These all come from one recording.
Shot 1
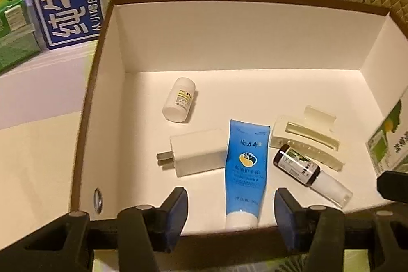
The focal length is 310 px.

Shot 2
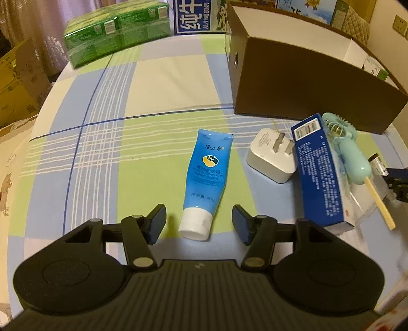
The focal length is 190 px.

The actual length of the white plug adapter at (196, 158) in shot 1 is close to 68 mm.
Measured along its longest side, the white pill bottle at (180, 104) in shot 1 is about 53 mm.
